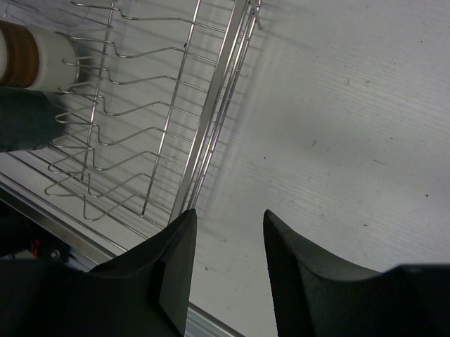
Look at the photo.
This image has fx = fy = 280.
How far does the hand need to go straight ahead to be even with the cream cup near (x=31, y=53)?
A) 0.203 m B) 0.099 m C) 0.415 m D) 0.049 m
A

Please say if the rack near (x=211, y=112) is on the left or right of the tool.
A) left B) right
A

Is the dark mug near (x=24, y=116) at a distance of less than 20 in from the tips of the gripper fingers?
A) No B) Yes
B

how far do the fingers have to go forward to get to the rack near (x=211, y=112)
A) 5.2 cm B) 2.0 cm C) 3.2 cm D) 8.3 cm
D

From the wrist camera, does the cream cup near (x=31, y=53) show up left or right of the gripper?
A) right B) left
B

